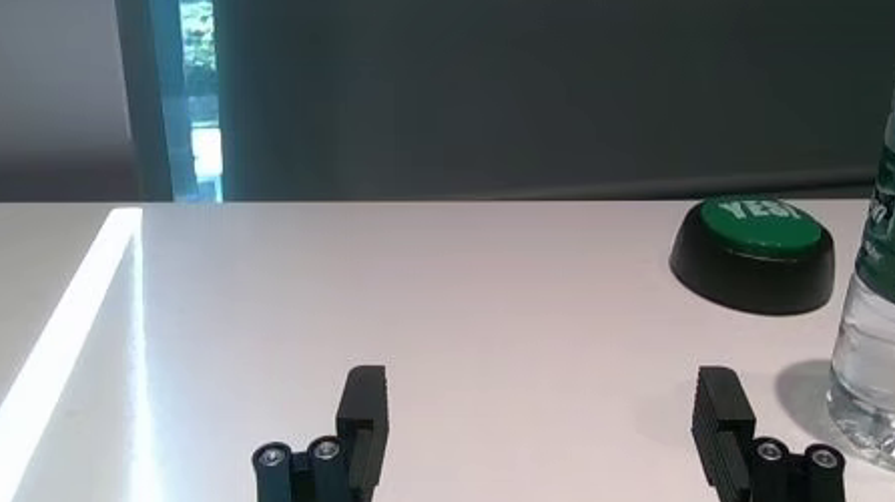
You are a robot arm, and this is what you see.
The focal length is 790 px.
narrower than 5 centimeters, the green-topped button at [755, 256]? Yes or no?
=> No
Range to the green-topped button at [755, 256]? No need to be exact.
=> 40 centimeters
